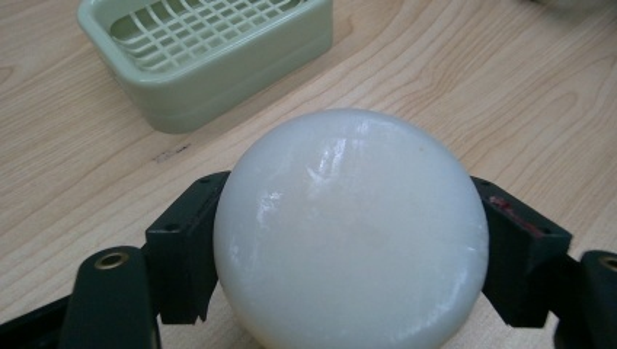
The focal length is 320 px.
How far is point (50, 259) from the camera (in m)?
0.130
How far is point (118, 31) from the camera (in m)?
0.173
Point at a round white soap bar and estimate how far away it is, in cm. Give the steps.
Location: (352, 236)
Edge pixels: (216, 229), (486, 229)
Size in the image = 486 - 216 = 270 px
Actual size ≈ 6.2 cm
Depth = focal length * actual size / size in the image = 320 * 6.2 / 270 = 7.3 cm
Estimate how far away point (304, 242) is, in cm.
6.7
